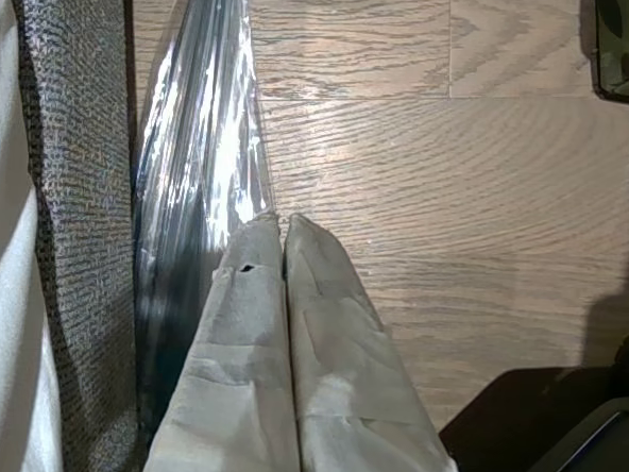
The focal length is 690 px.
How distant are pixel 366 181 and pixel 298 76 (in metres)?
0.108

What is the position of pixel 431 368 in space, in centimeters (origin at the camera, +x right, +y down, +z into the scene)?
(10.4, 12.2, 64.6)

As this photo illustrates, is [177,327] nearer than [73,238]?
No

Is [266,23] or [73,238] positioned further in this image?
[266,23]

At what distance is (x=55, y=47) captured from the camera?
0.955 ft

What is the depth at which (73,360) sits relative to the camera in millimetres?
303

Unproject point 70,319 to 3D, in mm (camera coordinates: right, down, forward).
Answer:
(-111, 38, 302)

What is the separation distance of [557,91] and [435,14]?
12.3cm

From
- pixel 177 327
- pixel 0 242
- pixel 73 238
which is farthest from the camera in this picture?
pixel 177 327

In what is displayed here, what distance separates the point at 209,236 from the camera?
54.9 cm

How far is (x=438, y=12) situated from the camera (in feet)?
1.992

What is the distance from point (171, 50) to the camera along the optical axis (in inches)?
22.58

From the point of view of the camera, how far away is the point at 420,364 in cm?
64.8

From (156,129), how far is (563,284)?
14.99 inches

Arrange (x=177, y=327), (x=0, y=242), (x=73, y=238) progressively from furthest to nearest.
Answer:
(x=177, y=327), (x=73, y=238), (x=0, y=242)

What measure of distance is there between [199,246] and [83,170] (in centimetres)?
22.3

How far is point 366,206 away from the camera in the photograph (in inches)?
24.46

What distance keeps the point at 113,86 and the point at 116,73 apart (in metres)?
0.023

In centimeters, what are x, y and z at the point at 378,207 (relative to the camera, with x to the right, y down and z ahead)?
(5.4, -2.4, 62.3)

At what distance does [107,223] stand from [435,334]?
0.356m

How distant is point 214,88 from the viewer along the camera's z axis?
570mm

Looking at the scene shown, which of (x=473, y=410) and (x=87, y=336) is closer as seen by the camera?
(x=87, y=336)

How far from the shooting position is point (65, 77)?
30.2 centimetres
